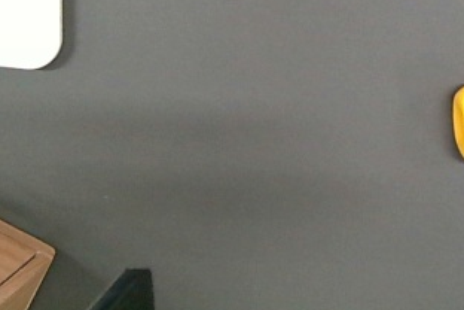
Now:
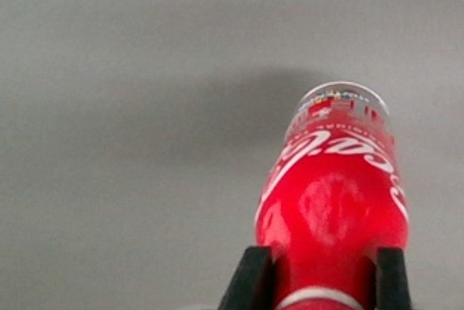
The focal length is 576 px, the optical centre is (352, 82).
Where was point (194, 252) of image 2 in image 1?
[246, 49]
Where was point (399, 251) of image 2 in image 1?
on the gripper
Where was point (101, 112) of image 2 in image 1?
out of view
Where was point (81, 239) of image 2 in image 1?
[163, 44]
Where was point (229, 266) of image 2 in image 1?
[273, 58]
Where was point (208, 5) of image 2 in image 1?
out of view
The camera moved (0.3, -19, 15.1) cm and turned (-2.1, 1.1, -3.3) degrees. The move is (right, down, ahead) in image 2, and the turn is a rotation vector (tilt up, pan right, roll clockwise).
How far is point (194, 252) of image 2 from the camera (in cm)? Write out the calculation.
Match in image 1: (246, 49)
Lens distortion: small
Without the rotation = (246, 49) rotated by (2.1, -1.1, 3.3) degrees = (237, 21)
Shift in y = 21 - 252 = -231 px
Pixels from centre = 21 - 82 = -61 px
Depth = (focal length * move down - pixels from centre * move ahead) / shift = (576 * (-19) - (-61) * 15.1) / (-231) = (-10944 - (-921.1)) / (-231) = -10022.9 / (-231) = 43.4 cm
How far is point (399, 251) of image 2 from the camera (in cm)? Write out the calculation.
Match in image 1: it moves with the camera, so can't triangulate
Estimated depth ~ 14.6 cm
